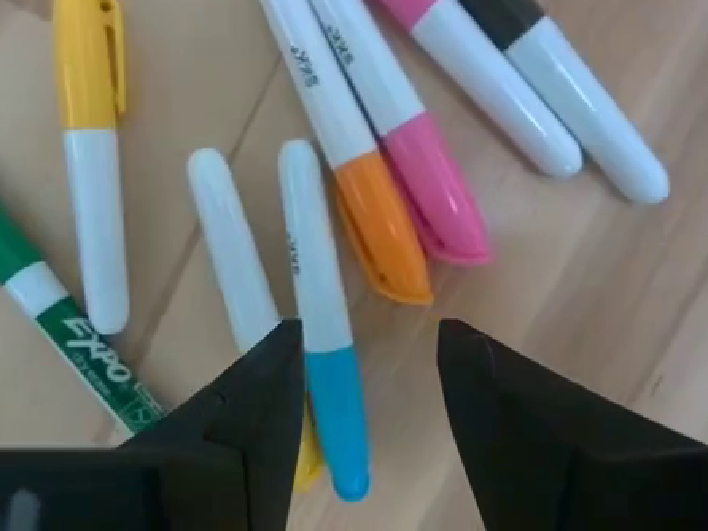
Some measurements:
Compute the left/right, up/down and forward/back components of the move to the green marker at (24, 275), in the hand frame. (Unit: centimetres) Reply in plain English. Move the gripper 8.5 centimeters left, 0.4 centimeters up and 2.2 centimeters forward.
Are the gripper and the blue-capped marker at (331, 364) aligned to within 4 centimeters? yes
how much sideways and how much vertical for the gripper to target the yellow marker at (88, 11)
(Unit: centimetres) Reply in plain English. 6.4 centimeters left and 6.5 centimeters up should do it.
Forward distance along the gripper's pointing direction, fingertips to the blue-capped marker at (331, 364), in centimetres? Reply in plain English. Approximately 1.1 centimeters.
